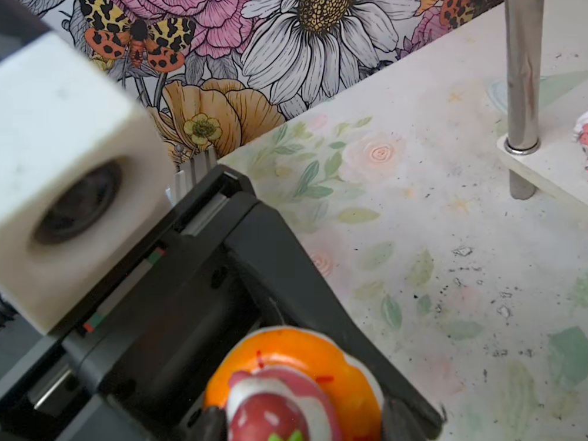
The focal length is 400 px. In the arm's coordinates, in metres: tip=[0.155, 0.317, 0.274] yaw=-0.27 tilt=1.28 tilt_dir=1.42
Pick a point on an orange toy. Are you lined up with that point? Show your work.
Orange toy: at (300, 437)
Spot straight below the gripper: below the image
Gap right in the image ≈ 0.007 m
Gap up in the image ≈ -0.006 m (measured in the arm's xy plane; from this camera angle, the point appears above the landing spot)
Image right, in the arm's axes = (cos(yaw), sin(yaw)) = (cos(-0.27), sin(-0.27)) = (0.964, -0.267)
Image up, in the arm's axes = (-sin(yaw), cos(yaw)) = (0.267, 0.964)
Move = gap right × image right + gap up × image up = 0.007 × (0.964, -0.267) + (-0.006) × (0.267, 0.964) = (0.005, -0.008) m
New position = tip + move = (0.155, 0.317) + (0.005, -0.008) = (0.160, 0.309) m
Length of the move = √(0.005² + (-0.008)²) = 0.009 m
Lined up (within 0.02 m)? 0.009 < 0.02, so yes
